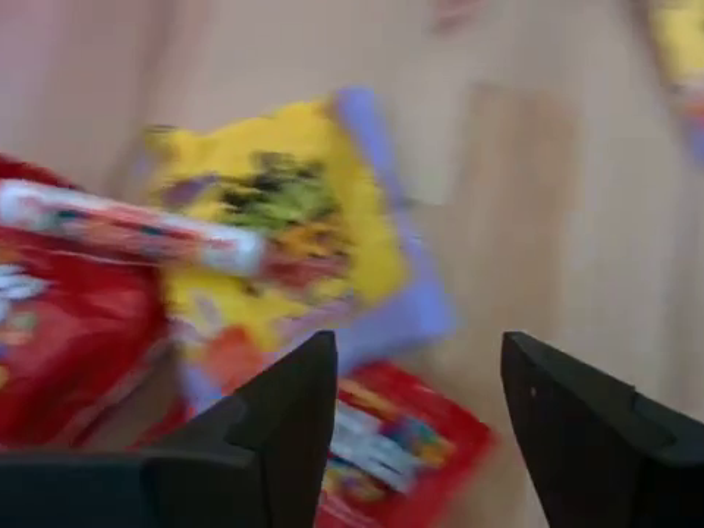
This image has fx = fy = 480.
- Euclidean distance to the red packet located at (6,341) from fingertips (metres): 0.09
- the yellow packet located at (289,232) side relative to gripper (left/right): left
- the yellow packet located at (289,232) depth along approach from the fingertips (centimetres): 3
